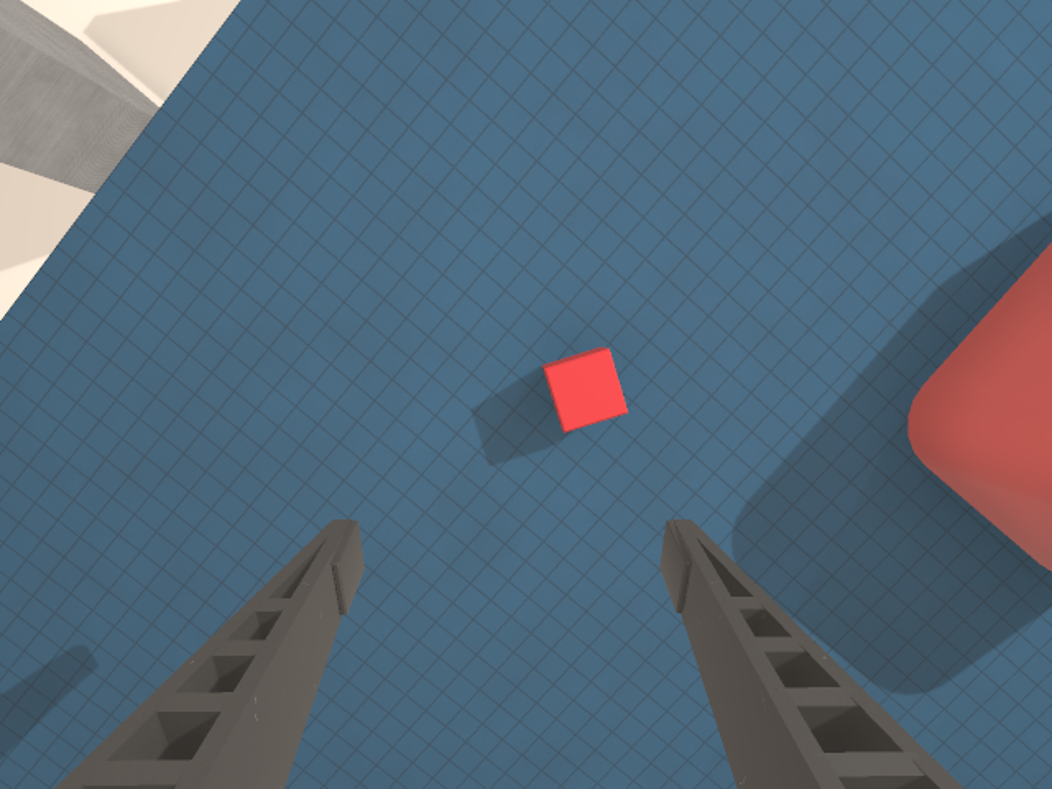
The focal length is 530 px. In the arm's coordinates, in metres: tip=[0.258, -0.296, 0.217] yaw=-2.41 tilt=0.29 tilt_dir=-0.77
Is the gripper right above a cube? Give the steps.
Cube: pixel (585, 388)
Going straight down, the gripper lands at: (519, 435)
Error right in the picture: about 0.028 m
Error up in the picture: about 0.026 m
Picture right, in the arm's axes = (cos(yaw), sin(yaw)) = (cos(-2.41), sin(-2.41)) = (-0.744, -0.668)
Picture up, in the arm's axes = (-sin(yaw), cos(yaw)) = (0.668, -0.744)
Move = error right * picture right + error up * picture up = 0.028 * (-0.744, -0.668) + 0.026 * (0.668, -0.744) = (-0.003, -0.038) m
New position = tip + move = (0.258, -0.296) + (-0.003, -0.038) = (0.255, -0.334) m
Length of the move = sqrt((-0.003)^2 + (-0.038)^2) = 0.038 m
Lined up (within 0.02 m)? 0.038 >= 0.02, so no
